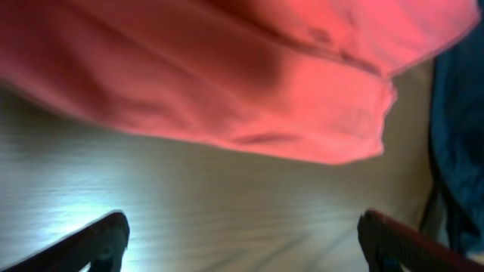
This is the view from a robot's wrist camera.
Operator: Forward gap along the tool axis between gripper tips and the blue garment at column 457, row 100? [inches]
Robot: 10.7 inches
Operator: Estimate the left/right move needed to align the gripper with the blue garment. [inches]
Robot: Right 12.3 inches
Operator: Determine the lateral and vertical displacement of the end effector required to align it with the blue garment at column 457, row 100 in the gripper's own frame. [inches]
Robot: Right 12.3 inches, down 1.4 inches
